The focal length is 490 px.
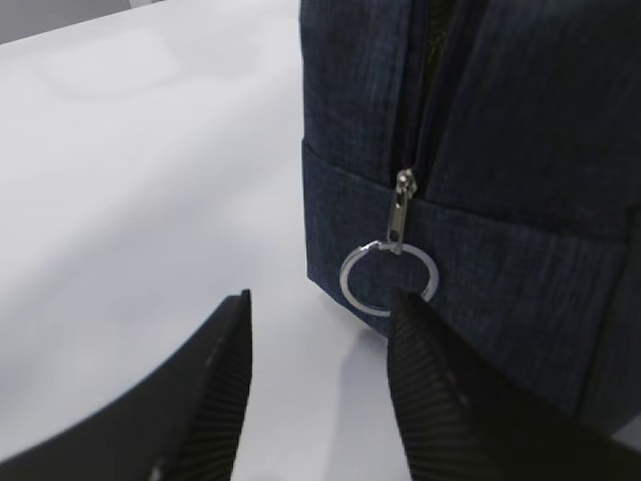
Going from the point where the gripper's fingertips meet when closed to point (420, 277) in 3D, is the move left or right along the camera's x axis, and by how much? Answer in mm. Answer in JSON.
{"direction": "right", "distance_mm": 33}

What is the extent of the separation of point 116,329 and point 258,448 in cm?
9.2

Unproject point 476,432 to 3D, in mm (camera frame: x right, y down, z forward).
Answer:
(20, 28, 66)

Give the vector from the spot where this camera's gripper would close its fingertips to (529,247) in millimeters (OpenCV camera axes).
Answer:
(55, -19, 9)

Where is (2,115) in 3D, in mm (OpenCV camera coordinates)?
(-276, -92, 427)

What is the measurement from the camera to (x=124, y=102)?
427 mm

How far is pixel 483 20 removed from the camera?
103 millimetres

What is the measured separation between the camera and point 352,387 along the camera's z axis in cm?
19.9

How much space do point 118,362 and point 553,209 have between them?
18.4 cm

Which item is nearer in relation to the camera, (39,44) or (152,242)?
(152,242)

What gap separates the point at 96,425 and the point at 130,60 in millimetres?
509

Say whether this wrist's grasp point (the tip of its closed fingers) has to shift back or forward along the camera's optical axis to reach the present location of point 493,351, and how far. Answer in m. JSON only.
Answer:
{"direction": "forward", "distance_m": 0.035}

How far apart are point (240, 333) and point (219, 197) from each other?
20.9 cm

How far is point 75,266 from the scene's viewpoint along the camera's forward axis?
10.45 inches

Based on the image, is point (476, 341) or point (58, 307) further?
point (58, 307)

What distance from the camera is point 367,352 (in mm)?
211

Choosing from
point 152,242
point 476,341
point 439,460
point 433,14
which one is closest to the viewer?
point 439,460

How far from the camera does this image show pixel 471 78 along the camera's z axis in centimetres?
11.1

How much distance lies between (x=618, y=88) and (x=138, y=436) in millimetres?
105

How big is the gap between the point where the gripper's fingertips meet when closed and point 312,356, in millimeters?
96

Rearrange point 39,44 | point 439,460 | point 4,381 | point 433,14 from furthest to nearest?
point 39,44, point 4,381, point 433,14, point 439,460

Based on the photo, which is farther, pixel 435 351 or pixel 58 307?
pixel 58 307

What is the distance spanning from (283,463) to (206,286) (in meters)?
0.098

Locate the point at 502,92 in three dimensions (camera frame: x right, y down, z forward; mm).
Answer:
(40, -29, 109)

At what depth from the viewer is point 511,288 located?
5.51 inches

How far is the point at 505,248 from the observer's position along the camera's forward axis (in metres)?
0.134

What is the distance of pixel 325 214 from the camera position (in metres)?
0.174
